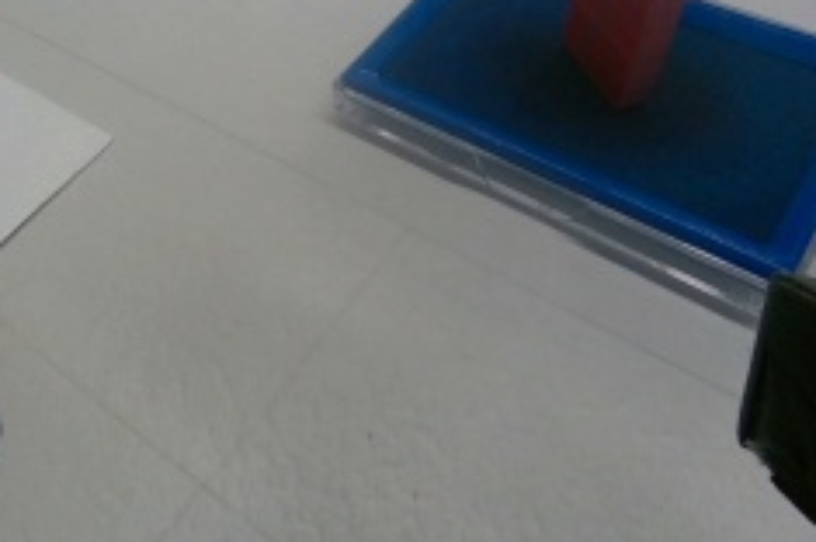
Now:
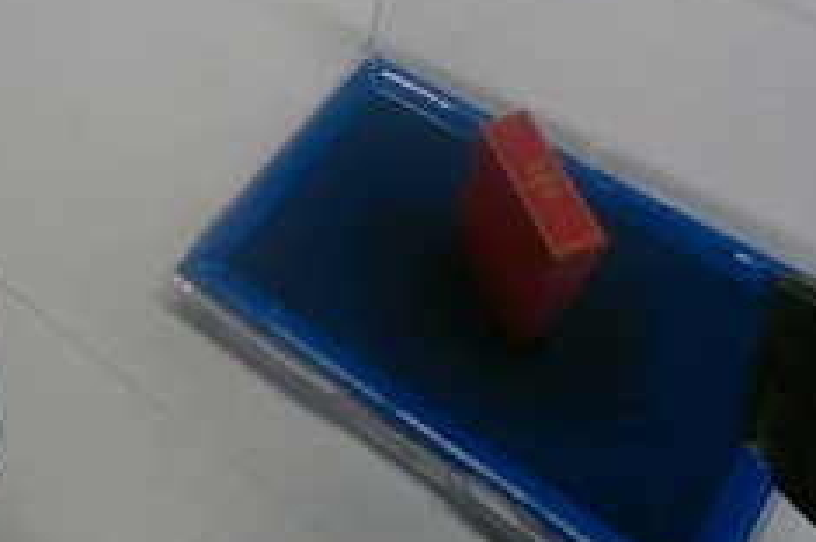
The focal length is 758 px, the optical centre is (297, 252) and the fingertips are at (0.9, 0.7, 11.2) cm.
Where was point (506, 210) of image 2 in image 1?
out of view
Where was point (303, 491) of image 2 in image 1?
[453, 235]
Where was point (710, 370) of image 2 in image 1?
[779, 117]
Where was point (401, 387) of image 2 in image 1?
[527, 140]
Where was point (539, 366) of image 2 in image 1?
[639, 125]
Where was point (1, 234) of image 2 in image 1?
[187, 82]
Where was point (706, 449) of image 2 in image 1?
[782, 170]
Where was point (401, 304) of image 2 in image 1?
[522, 88]
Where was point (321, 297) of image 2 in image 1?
[457, 87]
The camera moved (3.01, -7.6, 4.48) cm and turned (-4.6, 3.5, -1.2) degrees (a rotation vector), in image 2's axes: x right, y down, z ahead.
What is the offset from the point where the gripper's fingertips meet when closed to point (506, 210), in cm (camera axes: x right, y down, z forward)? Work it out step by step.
In image 1: out of view, so can't triangulate
Estimated depth ≈ 14.7 cm
Right of the camera = (x − centre x) × depth ÷ focal length = (506 − 297) × 14.7 ÷ 758 = 4.1 cm
Down from the camera = (y − centre y) × depth ÷ focal length = (210 − 252) × 14.7 ÷ 758 = -0.8 cm
From the fingertips = (right, down, depth) − fingertips = (4.1, -0.8, 14.7) − (0.9, 0.7, 11.2) = (3.2, -1.5, 3.5) cm
Would closing now pinch that exact spot? no
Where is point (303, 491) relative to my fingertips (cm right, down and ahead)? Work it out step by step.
In image 1: (453, 235)
Lens distortion: small
Without the rotation = (453, 235) rotated by (4.6, -3.5, 1.2) degrees = (407, 177)
Parallax in y = 177 − 491 = -314 px
Pixels from centre = 177 − 252 = -75 px
Depth = (focal length × move down − pixels from centre × move ahead) ÷ parallax = (758 × (-7.6) − (-75) × 4.48) ÷ (-314) = (-5760.8 − (-336)) ÷ (-314) = -5424.8 ÷ (-314) = 17.3 cm
Right of the camera = (x − centre x) × depth ÷ focal length = (303 − 297) × 17.3 ÷ 758 = 0.1 cm
Down from the camera = (y − centre y) × depth ÷ focal length = (491 − 252) × 17.3 ÷ 758 = 5.5 cm
From the fingertips = (right, down, depth) − fingertips = (0.1, 5.5, 17.3) − (0.9, 0.7, 11.2) = (-0.8, 4.8, 6.1) cm
Would closing now pinch that exact spot? no
